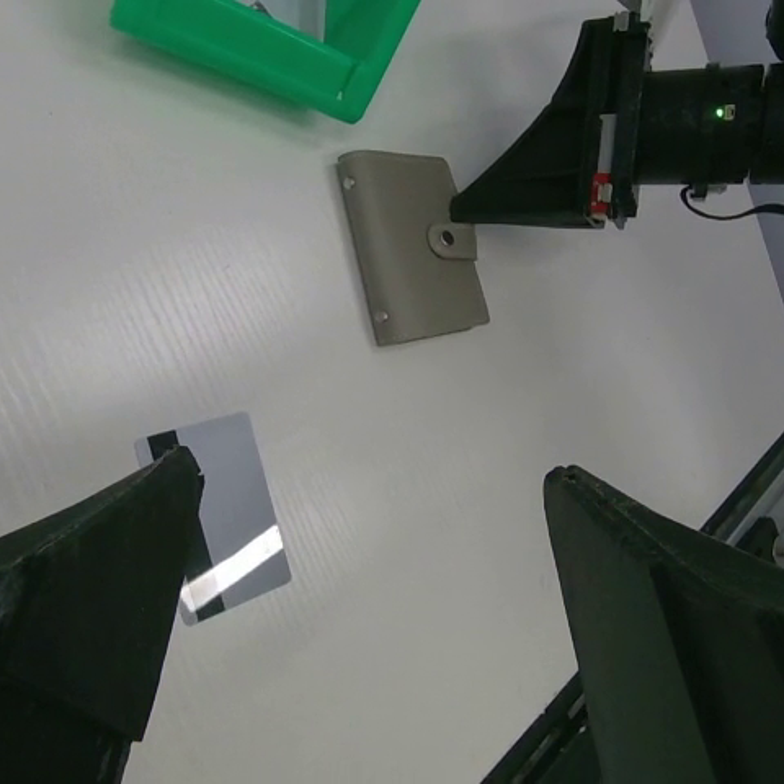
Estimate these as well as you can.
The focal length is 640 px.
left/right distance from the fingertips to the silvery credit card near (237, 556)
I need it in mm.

67 to the left

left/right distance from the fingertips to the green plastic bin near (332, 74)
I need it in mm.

24 to the left

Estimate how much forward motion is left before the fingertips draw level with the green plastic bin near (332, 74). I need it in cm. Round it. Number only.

23

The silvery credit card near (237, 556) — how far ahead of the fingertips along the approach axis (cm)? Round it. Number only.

5

